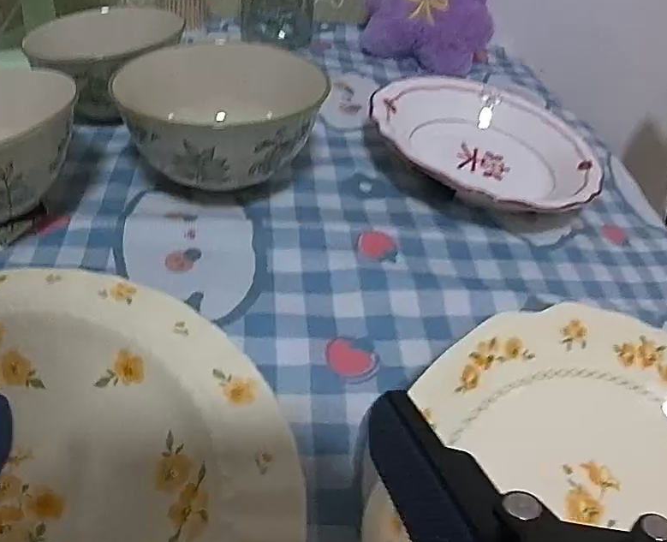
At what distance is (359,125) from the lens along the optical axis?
40.1 centimetres

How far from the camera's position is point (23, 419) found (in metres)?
0.17

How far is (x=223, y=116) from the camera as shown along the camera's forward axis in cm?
32.3

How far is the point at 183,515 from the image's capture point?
0.16 m

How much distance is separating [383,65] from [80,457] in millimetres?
443

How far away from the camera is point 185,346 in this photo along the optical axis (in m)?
0.19

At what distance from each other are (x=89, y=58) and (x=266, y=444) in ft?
0.88

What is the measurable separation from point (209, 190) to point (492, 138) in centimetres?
23.3

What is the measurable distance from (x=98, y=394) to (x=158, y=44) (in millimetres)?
238

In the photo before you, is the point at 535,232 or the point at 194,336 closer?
the point at 194,336

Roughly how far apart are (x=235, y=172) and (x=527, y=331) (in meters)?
0.17

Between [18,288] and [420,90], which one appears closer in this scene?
[18,288]

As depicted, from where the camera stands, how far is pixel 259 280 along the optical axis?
0.26 metres

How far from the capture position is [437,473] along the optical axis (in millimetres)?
88

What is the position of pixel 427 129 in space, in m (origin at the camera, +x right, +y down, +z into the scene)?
(0.077, -0.107, 0.397)

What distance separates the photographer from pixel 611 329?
0.23 metres

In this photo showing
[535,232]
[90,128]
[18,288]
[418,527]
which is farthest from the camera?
[90,128]

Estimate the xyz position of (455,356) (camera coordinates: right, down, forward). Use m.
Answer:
(0.049, 0.033, 0.202)

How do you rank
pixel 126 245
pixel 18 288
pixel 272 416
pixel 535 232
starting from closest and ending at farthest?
1. pixel 272 416
2. pixel 18 288
3. pixel 126 245
4. pixel 535 232

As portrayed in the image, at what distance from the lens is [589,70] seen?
65.8cm

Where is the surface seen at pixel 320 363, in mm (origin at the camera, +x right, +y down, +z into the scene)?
(-5, 41, 232)

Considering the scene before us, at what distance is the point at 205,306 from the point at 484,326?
0.13 metres

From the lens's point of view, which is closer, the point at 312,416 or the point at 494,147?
the point at 312,416
